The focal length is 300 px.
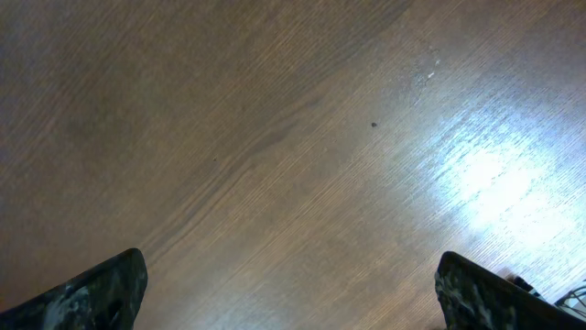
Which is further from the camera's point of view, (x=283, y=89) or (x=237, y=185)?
(x=237, y=185)

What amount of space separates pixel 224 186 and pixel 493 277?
0.275m

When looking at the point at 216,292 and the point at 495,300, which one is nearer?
the point at 495,300

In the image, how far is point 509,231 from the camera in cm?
34.0

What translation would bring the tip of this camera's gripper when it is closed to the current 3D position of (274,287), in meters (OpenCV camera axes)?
(-0.019, 0.110, 0.254)

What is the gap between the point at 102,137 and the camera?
0.306 metres

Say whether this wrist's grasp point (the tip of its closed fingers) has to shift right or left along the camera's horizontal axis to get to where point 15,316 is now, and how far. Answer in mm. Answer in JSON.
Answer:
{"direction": "left", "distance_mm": 52}

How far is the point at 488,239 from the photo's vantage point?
13.44 inches

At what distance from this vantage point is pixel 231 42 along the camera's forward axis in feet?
0.948

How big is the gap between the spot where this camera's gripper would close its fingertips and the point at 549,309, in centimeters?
6.4

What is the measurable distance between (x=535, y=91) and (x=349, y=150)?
7.91 inches

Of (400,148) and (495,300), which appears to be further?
(400,148)

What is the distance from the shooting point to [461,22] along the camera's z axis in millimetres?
288

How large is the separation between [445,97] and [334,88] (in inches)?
4.53

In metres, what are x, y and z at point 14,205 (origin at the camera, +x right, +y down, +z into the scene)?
(-0.301, 0.046, 0.320)

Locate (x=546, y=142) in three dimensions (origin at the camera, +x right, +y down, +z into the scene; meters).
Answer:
(0.275, -0.023, 0.317)

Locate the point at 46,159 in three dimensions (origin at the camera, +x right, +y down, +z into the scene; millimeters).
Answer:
(-258, -4, 310)

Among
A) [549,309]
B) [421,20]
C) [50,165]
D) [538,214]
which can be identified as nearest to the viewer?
[549,309]

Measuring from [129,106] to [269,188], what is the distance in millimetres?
166

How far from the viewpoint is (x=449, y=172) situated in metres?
0.322

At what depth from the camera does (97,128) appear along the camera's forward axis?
0.998 feet

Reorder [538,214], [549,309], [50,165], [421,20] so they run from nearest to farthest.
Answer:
[549,309] → [421,20] → [50,165] → [538,214]

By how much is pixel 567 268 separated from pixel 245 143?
40.7 centimetres

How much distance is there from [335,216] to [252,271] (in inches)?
4.57

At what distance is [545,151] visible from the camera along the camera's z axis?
0.319 metres

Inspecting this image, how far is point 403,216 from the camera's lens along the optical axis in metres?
0.332

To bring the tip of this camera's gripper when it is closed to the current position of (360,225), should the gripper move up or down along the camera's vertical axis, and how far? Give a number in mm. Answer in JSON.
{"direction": "down", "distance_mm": 34}
